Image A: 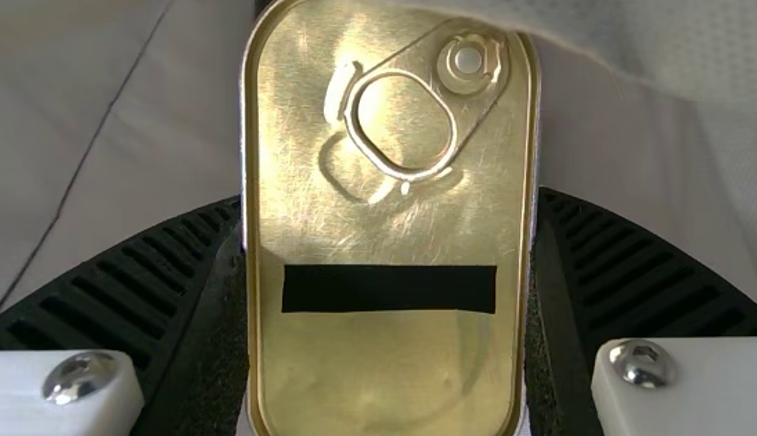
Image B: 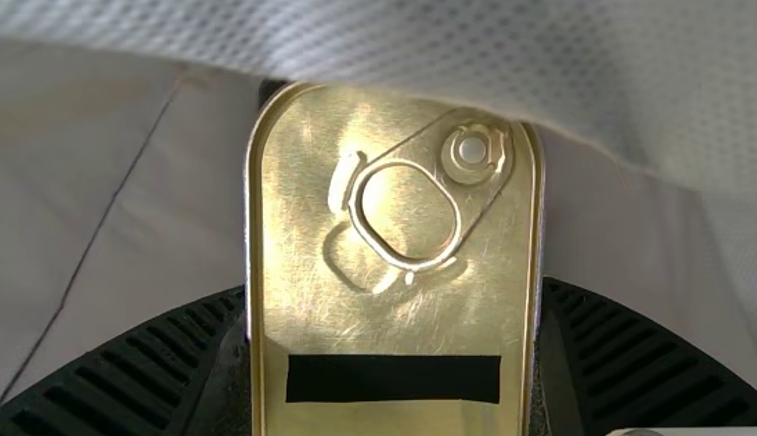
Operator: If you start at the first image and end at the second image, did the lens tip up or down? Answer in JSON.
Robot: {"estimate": "up"}
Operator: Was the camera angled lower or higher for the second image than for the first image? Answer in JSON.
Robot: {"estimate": "higher"}
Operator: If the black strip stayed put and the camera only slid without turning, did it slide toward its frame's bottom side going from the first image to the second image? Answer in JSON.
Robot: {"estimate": "no"}
